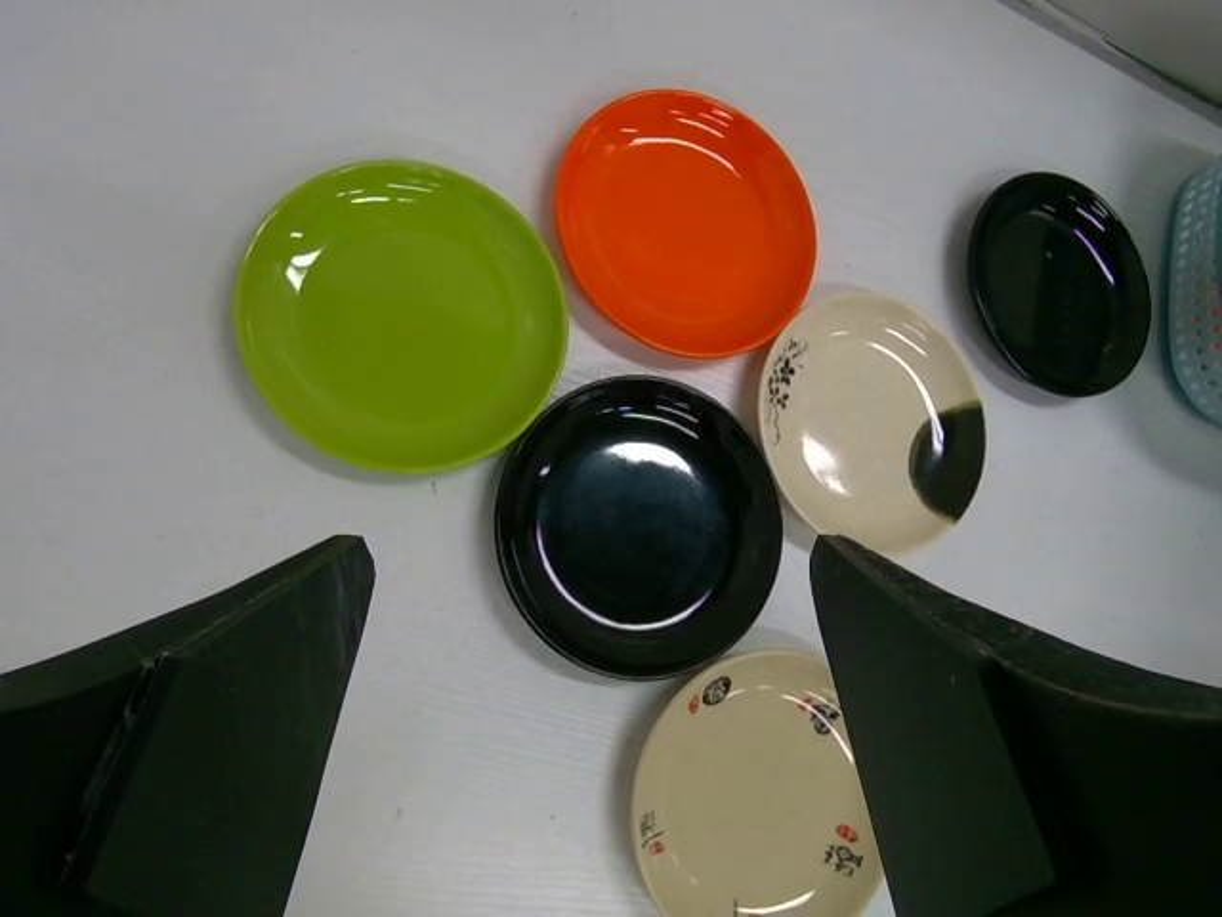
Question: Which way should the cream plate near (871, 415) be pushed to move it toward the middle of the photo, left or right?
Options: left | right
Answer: left

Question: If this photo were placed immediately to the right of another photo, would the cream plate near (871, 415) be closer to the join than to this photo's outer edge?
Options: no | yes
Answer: no

